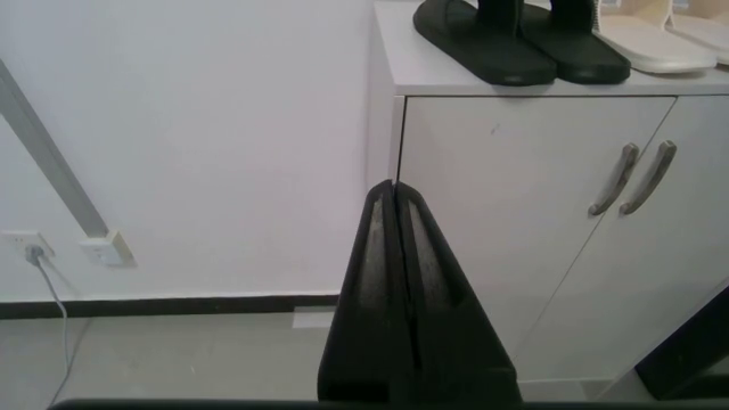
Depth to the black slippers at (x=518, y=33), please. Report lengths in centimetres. Roughly 31.9 centimetres from the viewpoint.
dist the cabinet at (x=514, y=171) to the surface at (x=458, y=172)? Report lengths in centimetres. roughly 5.2 centimetres
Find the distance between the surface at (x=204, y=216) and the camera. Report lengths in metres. Its depth is about 0.657 metres.
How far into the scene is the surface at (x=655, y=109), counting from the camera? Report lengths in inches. That's 11.6 inches.
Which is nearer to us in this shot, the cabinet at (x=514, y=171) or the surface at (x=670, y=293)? The cabinet at (x=514, y=171), I think.
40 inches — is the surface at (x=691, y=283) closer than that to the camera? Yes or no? yes
